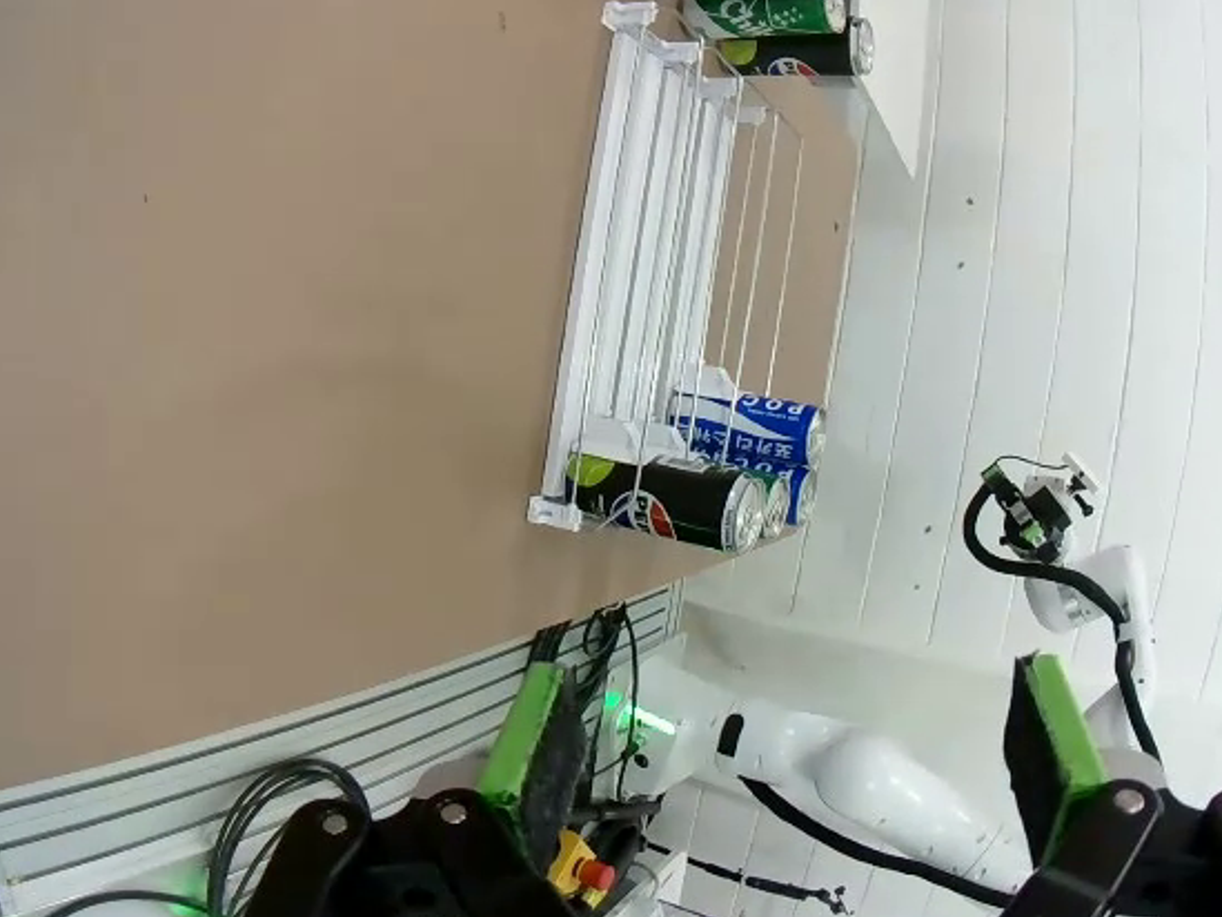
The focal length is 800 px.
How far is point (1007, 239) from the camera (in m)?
1.902
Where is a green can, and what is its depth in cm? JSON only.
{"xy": [789, 5], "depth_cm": 56.4}
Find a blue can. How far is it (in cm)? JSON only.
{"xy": [777, 432], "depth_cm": 66.8}
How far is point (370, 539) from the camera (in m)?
0.429
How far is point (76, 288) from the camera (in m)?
0.248
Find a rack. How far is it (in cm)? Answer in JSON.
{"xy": [680, 116], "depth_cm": 63.8}
